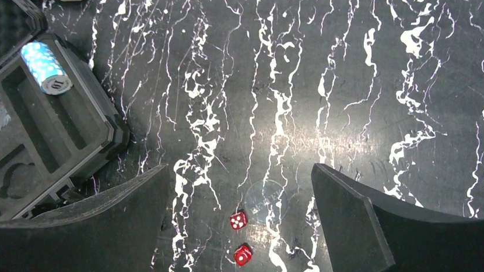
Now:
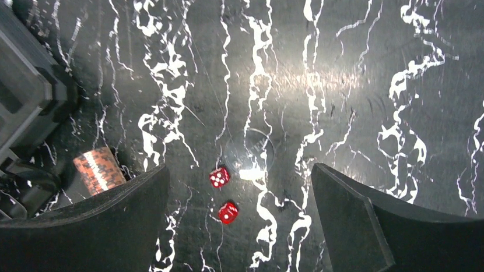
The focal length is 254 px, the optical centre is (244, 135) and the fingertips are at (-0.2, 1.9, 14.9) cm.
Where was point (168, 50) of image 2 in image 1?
[207, 110]
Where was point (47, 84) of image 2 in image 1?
[111, 129]
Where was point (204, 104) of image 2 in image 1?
[231, 156]
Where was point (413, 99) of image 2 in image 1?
[410, 165]
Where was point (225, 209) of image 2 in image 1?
[241, 251]
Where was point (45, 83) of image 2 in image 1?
[110, 128]
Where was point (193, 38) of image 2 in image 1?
[228, 102]
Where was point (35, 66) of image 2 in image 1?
[104, 114]
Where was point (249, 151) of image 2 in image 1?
[266, 199]
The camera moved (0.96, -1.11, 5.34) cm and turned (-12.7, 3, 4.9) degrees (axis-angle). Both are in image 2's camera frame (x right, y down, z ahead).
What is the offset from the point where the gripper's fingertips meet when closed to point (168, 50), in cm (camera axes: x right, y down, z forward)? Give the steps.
Same point in image 1: (207, 110)
Lens distortion: small
With the camera's turn undone = (207, 110) rotated by (12.7, -3, -4.9) degrees = (187, 55)
Disparity in x = 187 − 168 = 19 px
Pixels from centre = 187 − 244 = -57 px
Depth = (focal length × move right − pixels from centre × move ahead) ÷ disparity = (254 × 0.96 − (-57) × 5.34) ÷ 19 = (243.84 − (-304.38)) ÷ 19 = 548.22 ÷ 19 = 28.9 cm
Right of the camera = (x − centre x) × depth ÷ focal length = (168 − 244) × 28.9 ÷ 254 = -8.6 cm
Down from the camera = (y − centre y) × depth ÷ focal length = (50 − 135) × 28.9 ÷ 254 = -9.7 cm
Offset = (right, down, depth) − fingertips = (-8.6, -9.7, 28.9) − (-0.2, 1.9, 14.9) = (-8.4, -11.6, 14.0) cm
Between the fingers? no
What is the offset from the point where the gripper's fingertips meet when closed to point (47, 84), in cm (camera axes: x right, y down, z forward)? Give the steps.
Same point in image 1: (111, 129)
Lens distortion: small
With the camera's turn undone = (111, 129) rotated by (12.7, -3, -4.9) degrees = (87, 83)
Disparity in x = 87 − 47 = 40 px
Pixels from centre = 87 − 244 = -157 px
Depth = (focal length × move right − pixels from centre × move ahead) ÷ disparity = (254 × 0.96 − (-157) × 5.34) ÷ 40 = (243.84 − (-838.38)) ÷ 40 = 1082.22 ÷ 40 = 27.1 cm
Right of the camera ≈ -21.4 cm
Down from the camera ≈ -5.5 cm
Offset = (right, down, depth) − fingertips = (-21.4, -5.5, 27.1) − (-0.2, 1.9, 14.9) = (-21.2, -7.4, 12.2) cm
Between the fingers? no
